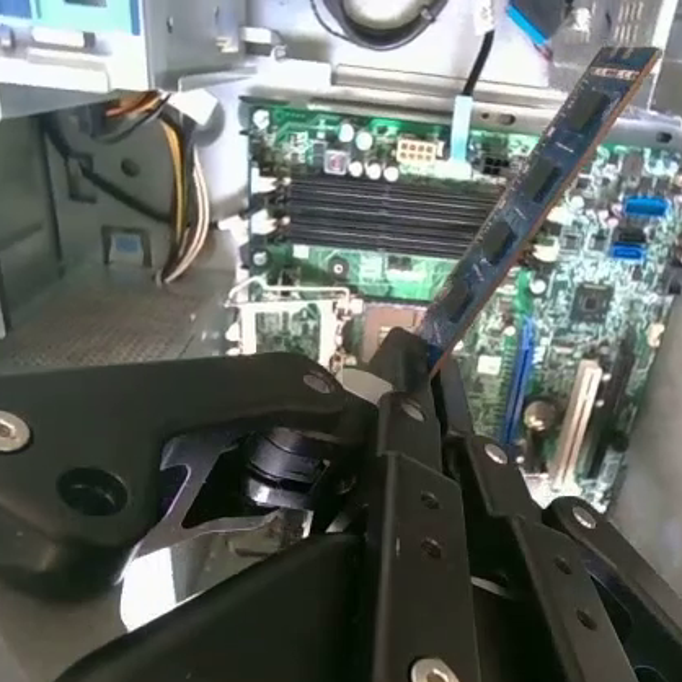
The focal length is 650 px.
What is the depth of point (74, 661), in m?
0.062
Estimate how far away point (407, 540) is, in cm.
8.1
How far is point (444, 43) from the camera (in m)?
0.321
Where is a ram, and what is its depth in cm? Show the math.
Location: (534, 199)
Edge pixels: (431, 345), (634, 47)
Apparent size = sqrt((634 - 431)^2 + (345 - 47)^2) = 361 px
Physical size: about 7.6 cm
Distance = focal length * physical size / apparent size = 650 * 7.6 / 361 = 13.7 cm
